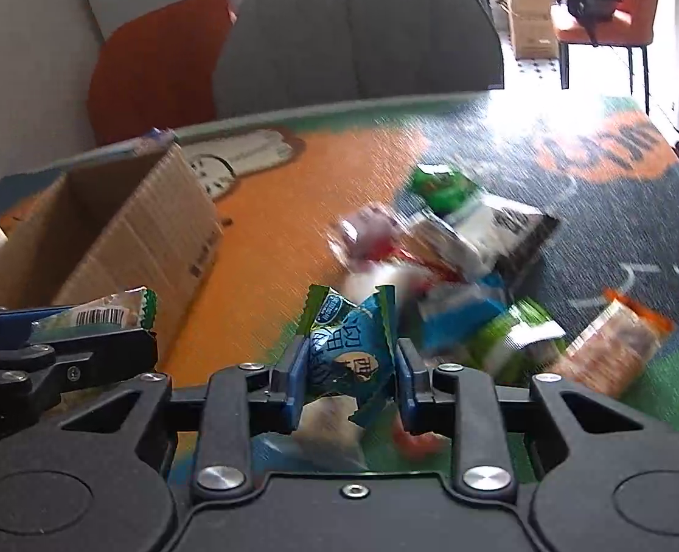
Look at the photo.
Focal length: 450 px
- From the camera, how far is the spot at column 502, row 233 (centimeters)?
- 28.0 cm
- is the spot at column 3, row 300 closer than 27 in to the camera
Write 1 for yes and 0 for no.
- 1
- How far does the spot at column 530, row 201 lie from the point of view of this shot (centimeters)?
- 33.4 cm
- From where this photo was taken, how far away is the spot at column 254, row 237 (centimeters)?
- 38.7 cm
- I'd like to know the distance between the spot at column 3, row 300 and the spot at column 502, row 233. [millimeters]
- 392 mm
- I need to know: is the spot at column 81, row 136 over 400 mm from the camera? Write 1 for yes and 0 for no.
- 1
